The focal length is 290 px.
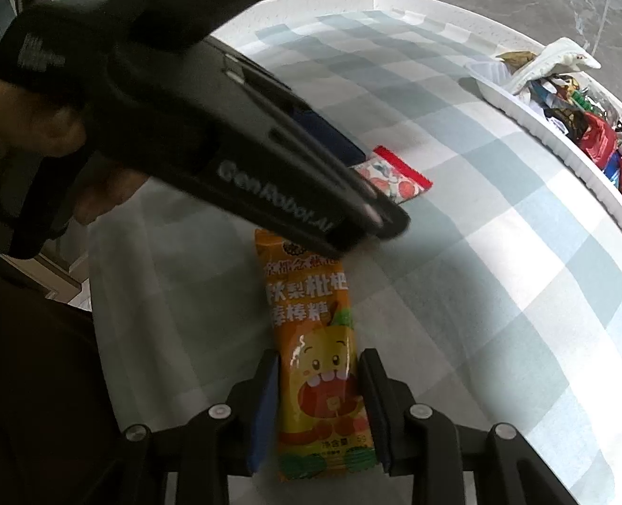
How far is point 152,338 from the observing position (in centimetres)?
13.2

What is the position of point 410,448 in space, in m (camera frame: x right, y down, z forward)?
(0.027, 0.052, 0.061)

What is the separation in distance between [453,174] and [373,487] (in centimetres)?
18.3

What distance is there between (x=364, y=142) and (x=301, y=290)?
0.410ft

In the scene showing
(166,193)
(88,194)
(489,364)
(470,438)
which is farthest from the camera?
(166,193)

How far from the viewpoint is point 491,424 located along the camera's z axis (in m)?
0.09

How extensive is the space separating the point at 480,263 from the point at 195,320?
151 mm

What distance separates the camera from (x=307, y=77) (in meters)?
0.26

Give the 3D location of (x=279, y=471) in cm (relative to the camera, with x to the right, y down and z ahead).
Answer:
(-1.4, 8.7, 9.1)

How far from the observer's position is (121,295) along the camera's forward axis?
0.15 metres

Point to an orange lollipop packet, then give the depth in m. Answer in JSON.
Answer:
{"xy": [320, 358], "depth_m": 0.107}

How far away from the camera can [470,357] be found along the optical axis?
0.366 feet

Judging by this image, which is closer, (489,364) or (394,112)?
(489,364)

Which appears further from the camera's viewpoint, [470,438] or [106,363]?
[106,363]

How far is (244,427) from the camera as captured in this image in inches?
2.73

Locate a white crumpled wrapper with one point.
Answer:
(551, 61)

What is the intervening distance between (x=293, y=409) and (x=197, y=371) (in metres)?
0.05

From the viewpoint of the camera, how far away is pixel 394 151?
7.28 inches

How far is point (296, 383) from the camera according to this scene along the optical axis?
0.10 m
